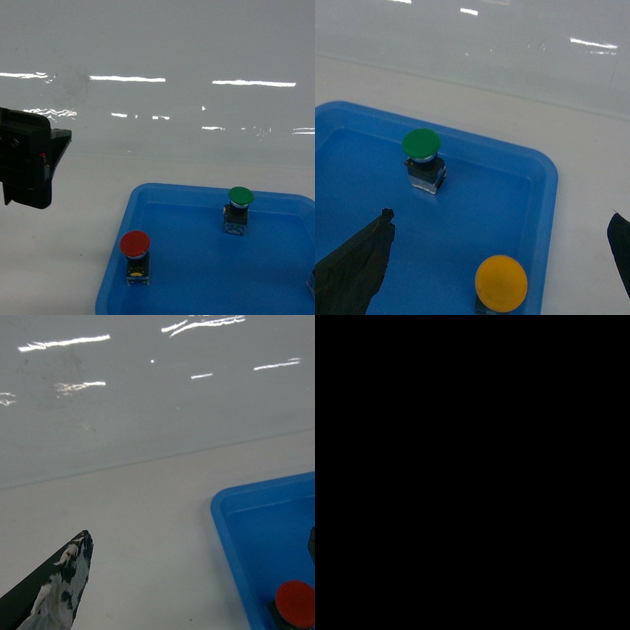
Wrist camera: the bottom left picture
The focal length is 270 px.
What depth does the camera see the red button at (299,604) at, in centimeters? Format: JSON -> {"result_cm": 21.8}
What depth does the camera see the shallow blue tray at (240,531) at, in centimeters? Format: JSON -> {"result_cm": 35.8}
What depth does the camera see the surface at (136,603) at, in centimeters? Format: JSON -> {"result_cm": 31.6}
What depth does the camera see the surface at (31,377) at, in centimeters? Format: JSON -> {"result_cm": 44.5}
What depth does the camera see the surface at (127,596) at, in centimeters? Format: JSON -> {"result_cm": 32.4}
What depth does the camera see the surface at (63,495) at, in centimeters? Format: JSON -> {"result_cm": 46.5}
